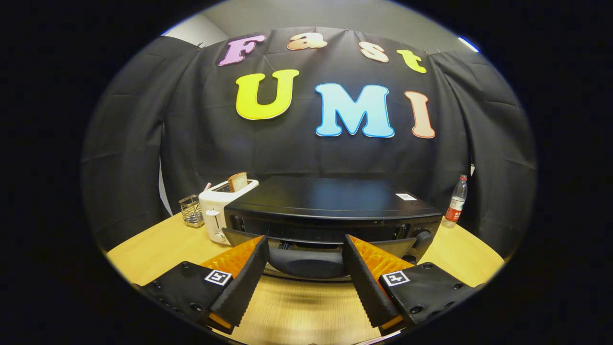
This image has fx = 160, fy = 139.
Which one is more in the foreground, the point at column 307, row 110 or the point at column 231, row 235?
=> The point at column 231, row 235
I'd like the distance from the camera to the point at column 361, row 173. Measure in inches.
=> 25.7 in
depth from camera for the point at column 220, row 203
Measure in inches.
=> 11.5 in
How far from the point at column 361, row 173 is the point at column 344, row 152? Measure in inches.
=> 5.0 in
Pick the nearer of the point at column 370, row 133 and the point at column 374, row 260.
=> The point at column 374, row 260
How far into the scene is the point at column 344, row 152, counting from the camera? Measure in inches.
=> 25.2 in
